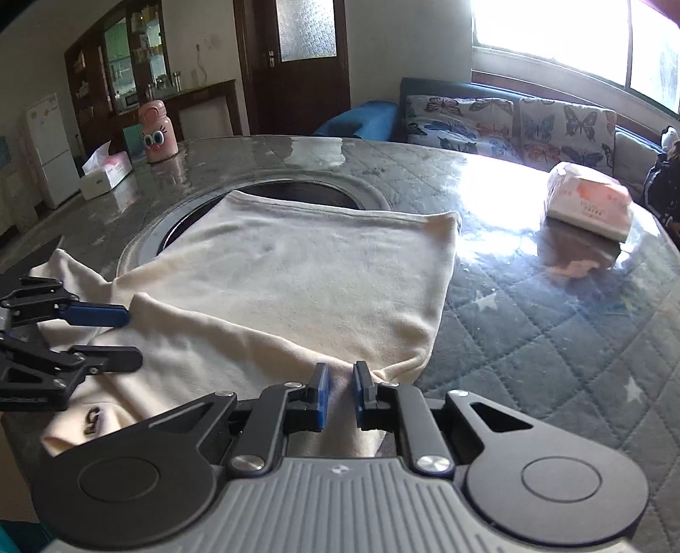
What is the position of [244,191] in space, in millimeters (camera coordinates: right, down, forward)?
(-134, -145, 413)

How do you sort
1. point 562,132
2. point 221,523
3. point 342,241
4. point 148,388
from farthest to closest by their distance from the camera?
point 562,132
point 342,241
point 148,388
point 221,523

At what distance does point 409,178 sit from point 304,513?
42.8cm

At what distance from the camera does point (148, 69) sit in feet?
7.04

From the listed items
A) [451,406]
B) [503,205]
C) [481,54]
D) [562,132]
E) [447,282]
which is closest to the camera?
[451,406]

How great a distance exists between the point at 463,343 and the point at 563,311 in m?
0.10

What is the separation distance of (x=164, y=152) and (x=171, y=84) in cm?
205.7

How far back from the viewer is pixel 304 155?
19.94 inches

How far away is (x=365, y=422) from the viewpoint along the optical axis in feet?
0.32

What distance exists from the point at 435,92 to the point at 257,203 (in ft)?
5.47

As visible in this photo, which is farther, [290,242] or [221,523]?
[290,242]

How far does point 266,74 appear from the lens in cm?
203.7

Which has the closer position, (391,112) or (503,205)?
(503,205)

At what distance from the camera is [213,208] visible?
36.3 cm

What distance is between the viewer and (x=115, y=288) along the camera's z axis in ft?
0.79

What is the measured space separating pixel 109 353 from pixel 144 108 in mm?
665

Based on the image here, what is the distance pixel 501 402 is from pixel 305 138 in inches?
23.67

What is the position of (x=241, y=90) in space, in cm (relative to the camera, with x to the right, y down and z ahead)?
(-77.2, -160.3, 201.5)

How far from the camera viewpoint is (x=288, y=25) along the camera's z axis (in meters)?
1.80

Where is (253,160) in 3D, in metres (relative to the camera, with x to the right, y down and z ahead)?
(-0.153, -0.239, 0.512)

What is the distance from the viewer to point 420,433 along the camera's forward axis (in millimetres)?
67

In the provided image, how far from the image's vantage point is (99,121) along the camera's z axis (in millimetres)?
2753

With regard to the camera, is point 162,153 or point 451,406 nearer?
point 451,406
